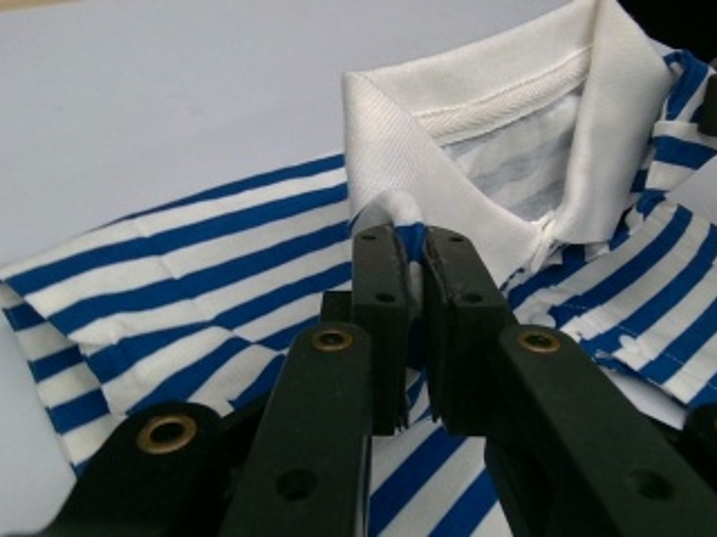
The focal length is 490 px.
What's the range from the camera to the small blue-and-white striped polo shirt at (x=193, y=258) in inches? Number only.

7.1

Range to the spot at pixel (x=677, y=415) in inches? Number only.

6.8

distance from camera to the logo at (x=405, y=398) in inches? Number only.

Can't see any logo.

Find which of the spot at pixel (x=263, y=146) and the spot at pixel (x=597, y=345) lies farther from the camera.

spot at pixel (x=263, y=146)

